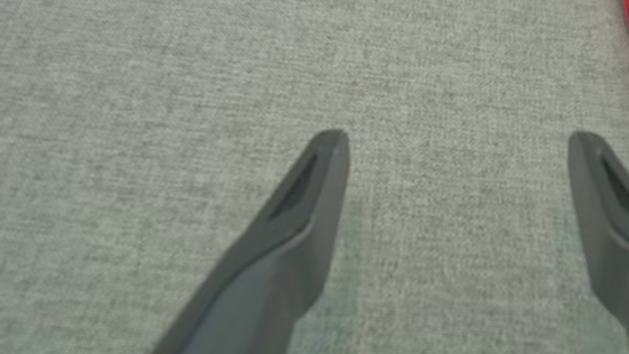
Query: What's the camera depth reading for the spot at (423, 104), in cm? Digits only.
Result: 13.1
Query: How much farther than the spot at (281, 261) is the spot at (528, 243) from the camera, in cm? Digits only.
Result: 3.5
Query: Compared to the spot at (223, 240), how much farther from the lens is the spot at (191, 58), in cm? Digits only.
Result: 2.3
